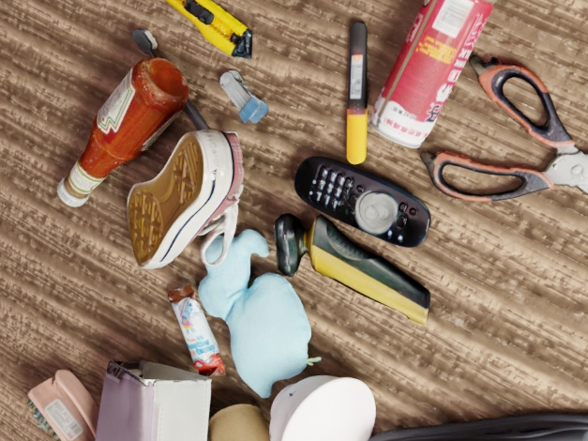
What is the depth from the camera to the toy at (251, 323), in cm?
86.6
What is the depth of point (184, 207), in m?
0.786
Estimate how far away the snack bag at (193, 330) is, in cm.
92.1
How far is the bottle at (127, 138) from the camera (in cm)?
87.9
